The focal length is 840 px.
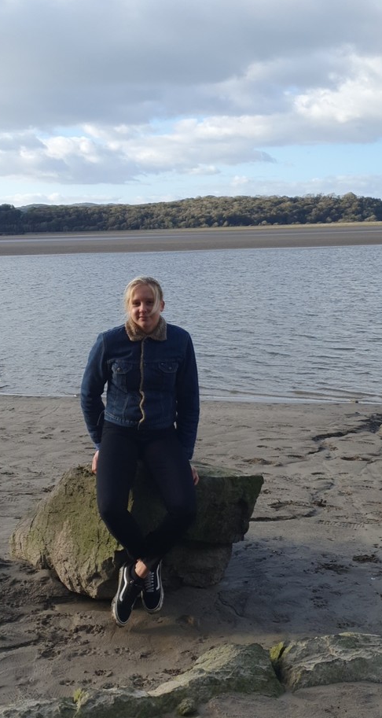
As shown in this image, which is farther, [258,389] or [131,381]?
[258,389]

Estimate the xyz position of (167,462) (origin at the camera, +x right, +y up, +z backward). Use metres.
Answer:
(-0.15, -0.62, -5.16)

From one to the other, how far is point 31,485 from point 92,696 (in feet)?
13.8

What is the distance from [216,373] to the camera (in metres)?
15.0

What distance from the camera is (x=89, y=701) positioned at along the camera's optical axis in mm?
3884

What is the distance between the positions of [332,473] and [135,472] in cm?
354

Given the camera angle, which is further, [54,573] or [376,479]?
[376,479]

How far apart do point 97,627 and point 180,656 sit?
2.02 ft

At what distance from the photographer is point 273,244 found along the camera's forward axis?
2294 inches

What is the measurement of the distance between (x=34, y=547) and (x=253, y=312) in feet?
57.0

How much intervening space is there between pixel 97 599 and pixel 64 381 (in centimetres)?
962

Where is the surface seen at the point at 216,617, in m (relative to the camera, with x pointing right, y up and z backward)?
(0.15, -1.55, -5.17)

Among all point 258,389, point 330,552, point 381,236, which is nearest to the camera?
point 330,552

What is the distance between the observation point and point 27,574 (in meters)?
5.75

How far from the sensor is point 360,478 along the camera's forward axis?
8142mm

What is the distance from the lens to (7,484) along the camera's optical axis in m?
8.02

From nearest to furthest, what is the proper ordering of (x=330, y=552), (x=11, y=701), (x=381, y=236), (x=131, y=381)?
(x=11, y=701), (x=131, y=381), (x=330, y=552), (x=381, y=236)

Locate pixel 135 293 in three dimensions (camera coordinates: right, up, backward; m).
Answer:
(-0.35, 0.41, -5.23)

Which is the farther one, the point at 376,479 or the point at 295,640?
the point at 376,479

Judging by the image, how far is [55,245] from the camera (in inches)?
2483

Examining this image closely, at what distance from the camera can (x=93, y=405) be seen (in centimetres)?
546

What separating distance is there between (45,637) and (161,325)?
6.39ft

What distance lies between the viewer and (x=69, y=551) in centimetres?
547
